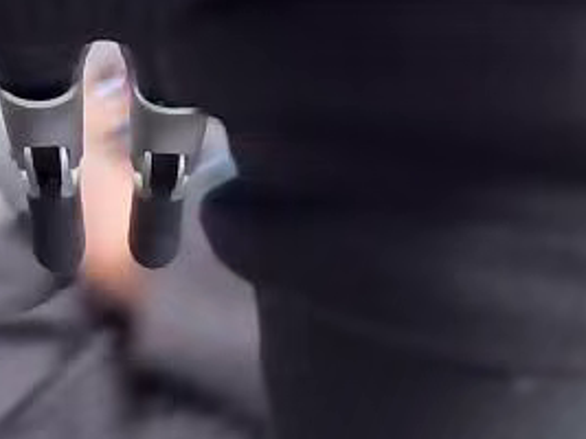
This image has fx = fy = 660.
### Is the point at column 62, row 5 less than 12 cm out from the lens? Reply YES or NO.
YES

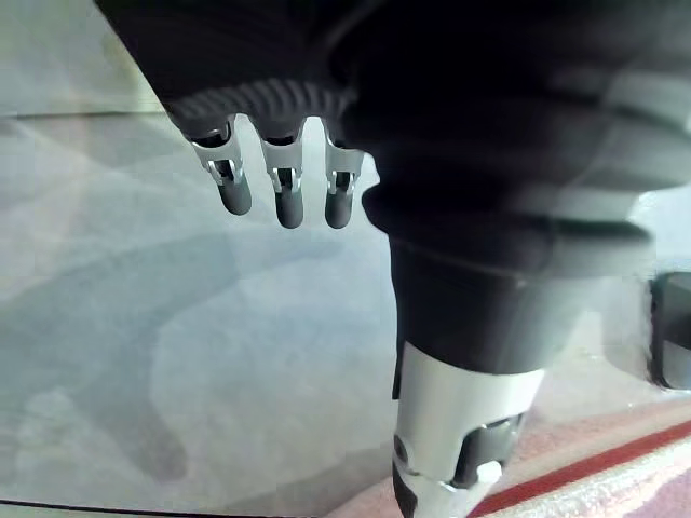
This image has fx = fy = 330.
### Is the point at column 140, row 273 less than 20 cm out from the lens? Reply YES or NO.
YES

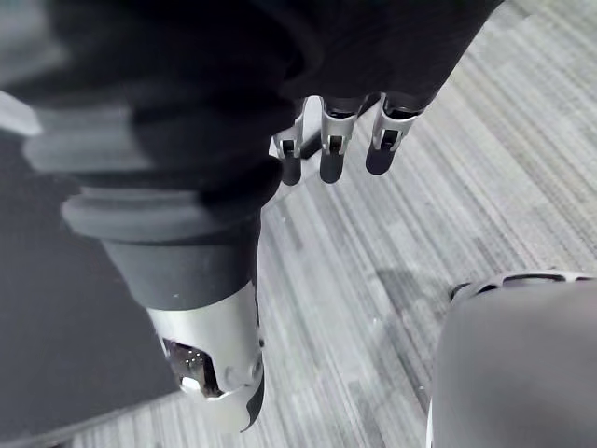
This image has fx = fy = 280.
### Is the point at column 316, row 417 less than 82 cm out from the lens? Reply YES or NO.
YES

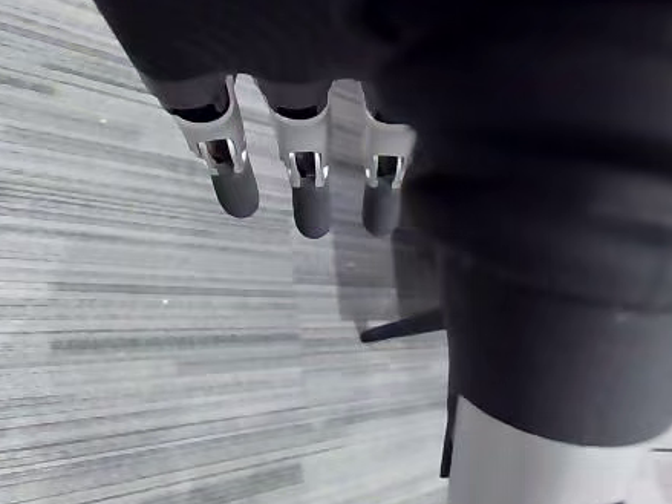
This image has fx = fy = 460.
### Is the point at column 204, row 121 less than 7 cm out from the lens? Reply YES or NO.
NO

